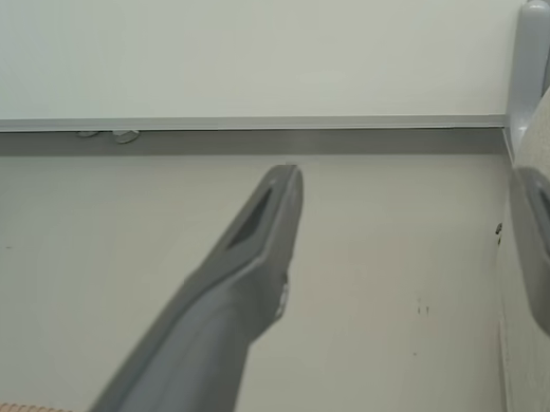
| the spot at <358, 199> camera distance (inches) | 26 |
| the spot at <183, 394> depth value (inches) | 3 |
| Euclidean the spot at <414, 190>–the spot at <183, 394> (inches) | 25 |
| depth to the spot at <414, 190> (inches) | 26 |
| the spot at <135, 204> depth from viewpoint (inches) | 29 |
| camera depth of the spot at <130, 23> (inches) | 26 |
